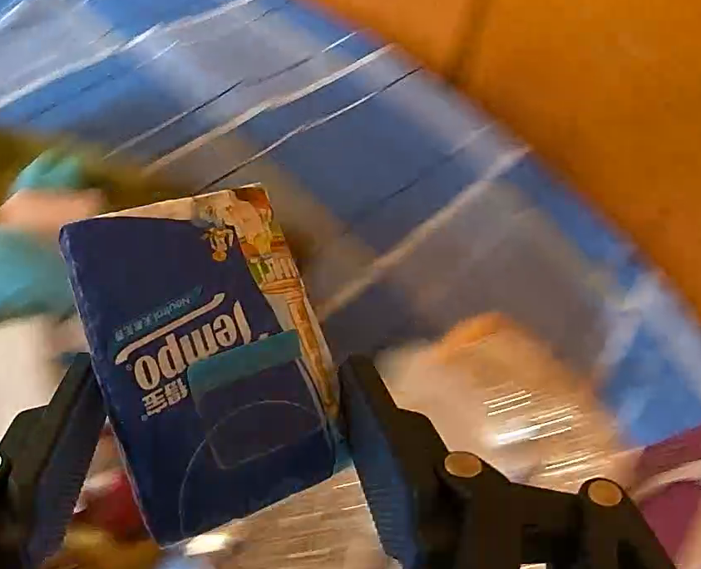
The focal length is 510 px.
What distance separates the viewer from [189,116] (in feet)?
1.295

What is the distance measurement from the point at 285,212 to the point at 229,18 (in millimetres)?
279

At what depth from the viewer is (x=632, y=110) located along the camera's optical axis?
37.9cm

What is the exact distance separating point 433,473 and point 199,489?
0.048 metres

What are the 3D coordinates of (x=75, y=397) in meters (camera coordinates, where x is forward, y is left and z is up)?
(0.087, 0.052, -0.023)

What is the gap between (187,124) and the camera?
1.276 feet

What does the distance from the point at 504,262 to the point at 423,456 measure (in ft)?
1.028

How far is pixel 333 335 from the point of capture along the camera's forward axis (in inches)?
12.51

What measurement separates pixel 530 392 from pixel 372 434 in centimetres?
13.5

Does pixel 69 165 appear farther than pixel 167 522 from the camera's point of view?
Yes

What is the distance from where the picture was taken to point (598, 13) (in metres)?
0.349

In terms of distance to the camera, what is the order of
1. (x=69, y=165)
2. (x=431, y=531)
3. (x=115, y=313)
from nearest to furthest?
(x=431, y=531), (x=115, y=313), (x=69, y=165)

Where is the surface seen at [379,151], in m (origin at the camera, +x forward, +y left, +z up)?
(0.414, -0.026, 0.108)

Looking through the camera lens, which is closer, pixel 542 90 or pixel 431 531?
pixel 431 531

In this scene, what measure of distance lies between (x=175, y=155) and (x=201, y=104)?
0.066 m

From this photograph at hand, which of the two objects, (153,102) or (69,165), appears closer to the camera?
(69,165)

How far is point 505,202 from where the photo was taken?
0.413 m

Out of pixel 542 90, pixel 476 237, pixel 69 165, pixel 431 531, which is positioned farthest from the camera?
pixel 542 90

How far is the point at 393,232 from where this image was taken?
37.1 cm

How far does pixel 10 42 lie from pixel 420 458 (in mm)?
572

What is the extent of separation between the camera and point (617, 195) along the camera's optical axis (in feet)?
1.428

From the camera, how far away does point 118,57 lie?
0.427 m

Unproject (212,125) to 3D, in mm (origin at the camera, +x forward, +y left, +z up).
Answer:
(394, 111, 131)
